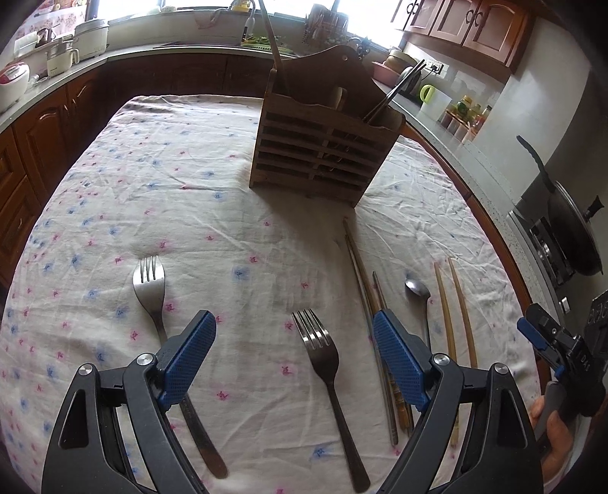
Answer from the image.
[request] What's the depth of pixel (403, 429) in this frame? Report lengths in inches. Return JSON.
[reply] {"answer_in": 6}
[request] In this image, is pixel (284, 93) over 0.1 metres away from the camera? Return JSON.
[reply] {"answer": true}
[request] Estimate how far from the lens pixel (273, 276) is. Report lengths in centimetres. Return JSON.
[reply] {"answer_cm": 21}
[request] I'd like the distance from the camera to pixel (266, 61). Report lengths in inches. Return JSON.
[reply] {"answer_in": 35}
